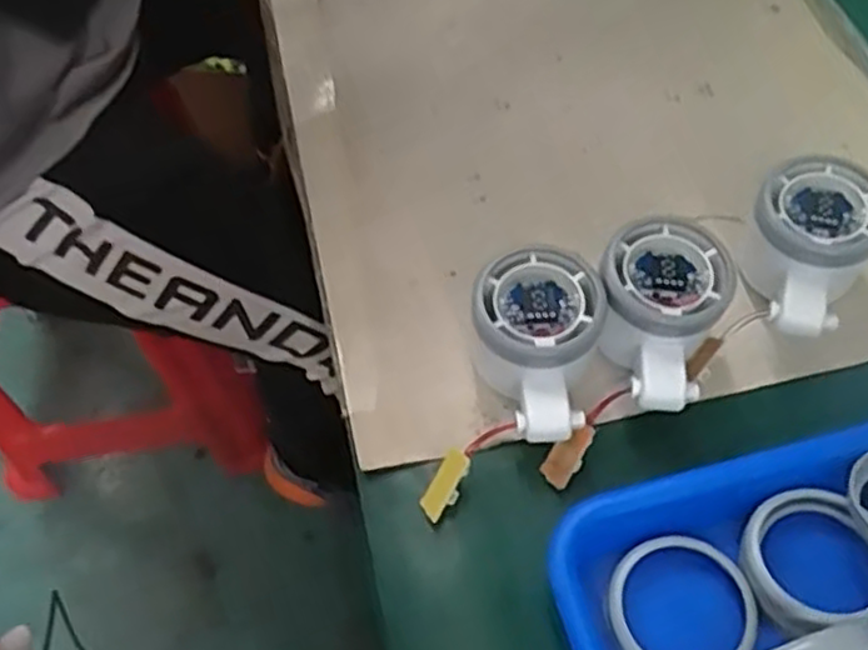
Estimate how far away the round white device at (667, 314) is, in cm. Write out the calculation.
Edges: (670, 216), (670, 412)
Physical size ≈ 8.9 cm
Size in pixels = 412 − 216 = 196 px
Focal length ≈ 820 px
Depth = focal length × physical size / size in pixels = 820 × 8.9 / 196 = 37.2 cm
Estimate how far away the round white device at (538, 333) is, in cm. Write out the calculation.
Edges: (538, 246), (538, 443)
Physical size ≈ 8.7 cm
Size in pixels = 443 − 246 = 197 px
Depth = focal length × physical size / size in pixels = 820 × 8.7 / 197 = 36.2 cm
